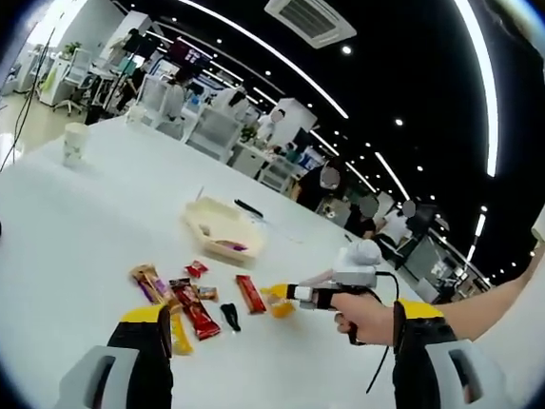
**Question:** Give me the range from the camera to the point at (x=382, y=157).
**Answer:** 474.7 cm

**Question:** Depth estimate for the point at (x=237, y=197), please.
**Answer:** 76.6 cm

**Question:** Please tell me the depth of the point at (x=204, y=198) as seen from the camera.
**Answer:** 50.0 cm

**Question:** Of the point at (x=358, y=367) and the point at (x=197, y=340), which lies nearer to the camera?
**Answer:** The point at (x=197, y=340)

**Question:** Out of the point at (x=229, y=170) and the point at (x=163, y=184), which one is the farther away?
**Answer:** The point at (x=229, y=170)

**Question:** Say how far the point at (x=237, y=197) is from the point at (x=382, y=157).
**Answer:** 519.5 cm

